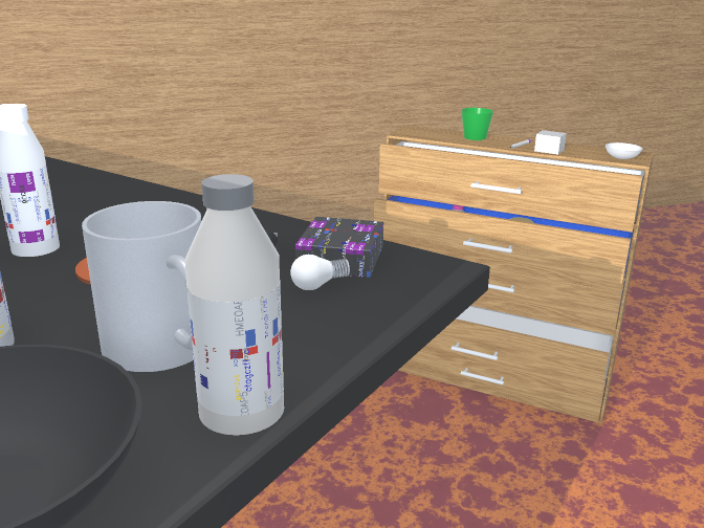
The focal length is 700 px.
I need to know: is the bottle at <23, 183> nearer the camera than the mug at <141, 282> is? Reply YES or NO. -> NO
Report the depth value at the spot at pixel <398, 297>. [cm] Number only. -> 63.6
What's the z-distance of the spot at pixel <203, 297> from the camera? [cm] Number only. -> 41.3
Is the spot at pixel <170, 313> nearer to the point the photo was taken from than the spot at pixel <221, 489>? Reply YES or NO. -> NO
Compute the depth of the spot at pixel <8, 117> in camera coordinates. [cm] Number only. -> 66.4
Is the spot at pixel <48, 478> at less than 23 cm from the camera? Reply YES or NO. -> NO
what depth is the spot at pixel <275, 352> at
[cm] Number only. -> 44.3
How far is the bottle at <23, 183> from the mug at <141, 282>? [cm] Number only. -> 27.7
